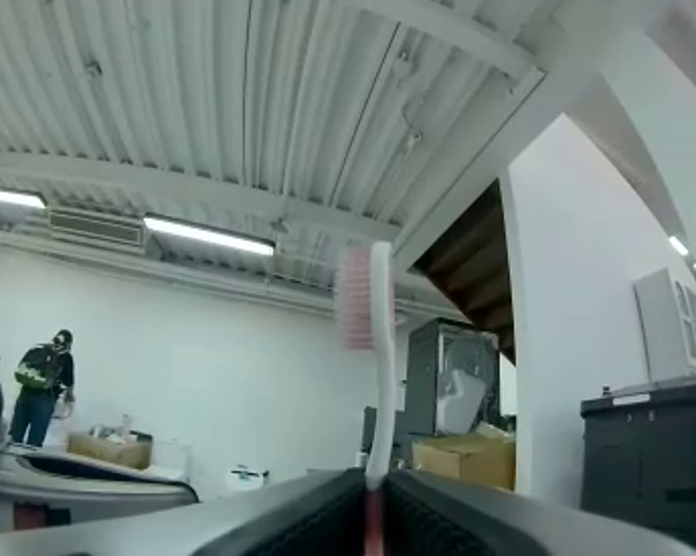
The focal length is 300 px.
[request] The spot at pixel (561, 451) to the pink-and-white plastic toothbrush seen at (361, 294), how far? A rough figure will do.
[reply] 56 inches
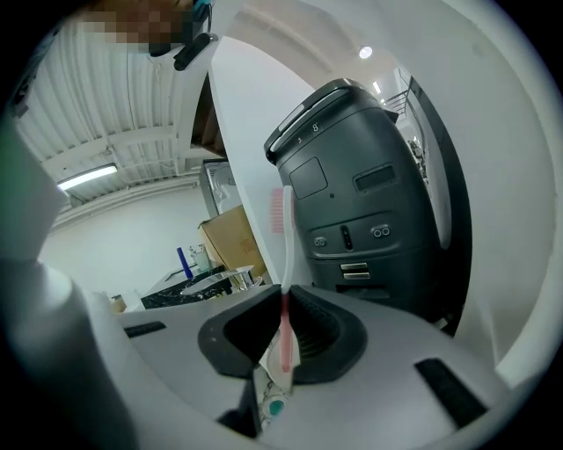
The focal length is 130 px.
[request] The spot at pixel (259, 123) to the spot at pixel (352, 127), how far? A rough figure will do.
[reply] 31 inches
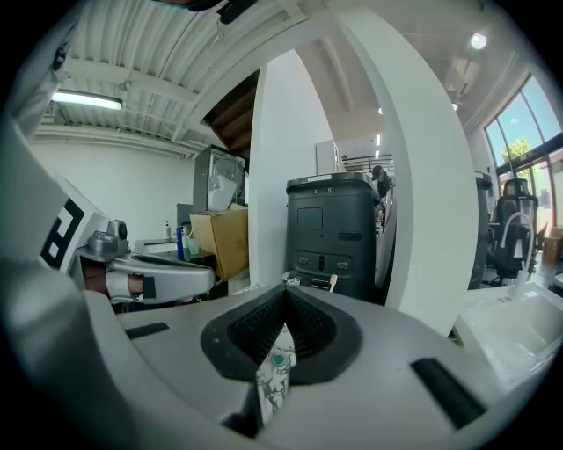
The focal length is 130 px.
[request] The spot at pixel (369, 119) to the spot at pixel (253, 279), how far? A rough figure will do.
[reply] 247 inches
